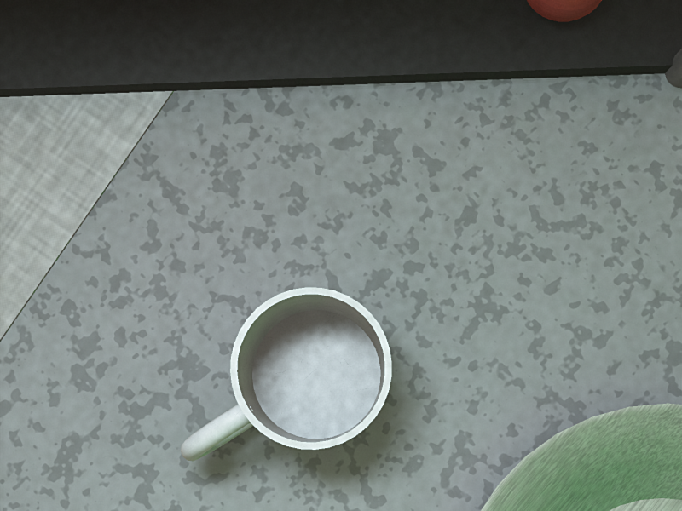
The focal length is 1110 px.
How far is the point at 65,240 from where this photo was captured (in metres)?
0.571

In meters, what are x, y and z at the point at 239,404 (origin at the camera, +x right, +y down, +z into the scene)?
(-0.044, 0.065, 0.483)

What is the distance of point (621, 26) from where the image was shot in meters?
0.570

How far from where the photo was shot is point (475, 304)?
1.860 ft

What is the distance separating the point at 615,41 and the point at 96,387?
0.317m

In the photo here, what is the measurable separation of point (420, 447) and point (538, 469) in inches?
2.34

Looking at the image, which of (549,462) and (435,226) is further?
(435,226)

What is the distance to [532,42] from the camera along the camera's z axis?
569 millimetres

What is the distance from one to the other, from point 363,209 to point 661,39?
0.175 metres

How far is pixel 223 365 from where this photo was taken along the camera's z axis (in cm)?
56.4

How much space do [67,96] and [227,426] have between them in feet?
0.674

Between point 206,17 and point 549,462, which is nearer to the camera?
point 549,462

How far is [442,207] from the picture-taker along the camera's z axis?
22.61 inches

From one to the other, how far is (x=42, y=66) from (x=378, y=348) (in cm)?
22.7

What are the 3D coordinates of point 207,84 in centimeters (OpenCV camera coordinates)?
(-6.9, -8.8, 57.3)

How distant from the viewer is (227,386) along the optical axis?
562 millimetres

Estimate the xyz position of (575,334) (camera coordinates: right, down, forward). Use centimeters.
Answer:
(11.9, 4.0, 56.4)

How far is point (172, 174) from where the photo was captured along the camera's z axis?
578 millimetres

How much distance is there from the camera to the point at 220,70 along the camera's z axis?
1.867ft

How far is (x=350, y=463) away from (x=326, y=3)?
0.235 meters
